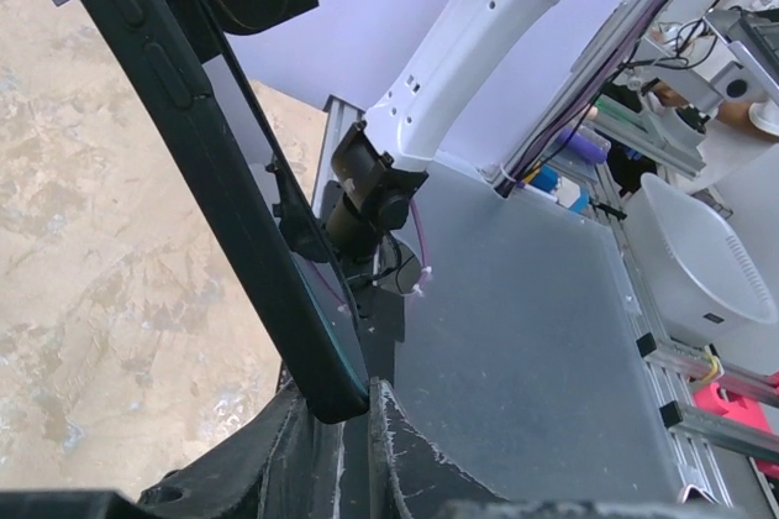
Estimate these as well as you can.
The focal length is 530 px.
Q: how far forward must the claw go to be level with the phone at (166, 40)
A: approx. 2.1 cm
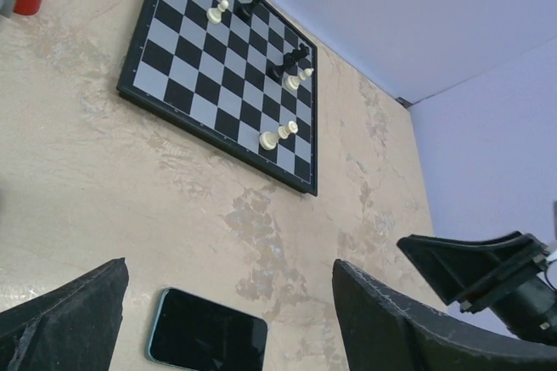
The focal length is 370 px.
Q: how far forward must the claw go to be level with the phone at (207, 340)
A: approx. 6.7 cm
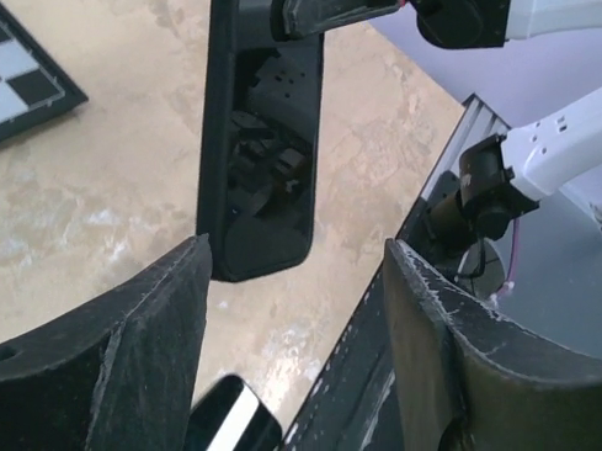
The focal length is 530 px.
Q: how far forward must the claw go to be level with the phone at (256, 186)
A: approx. 4.5 cm
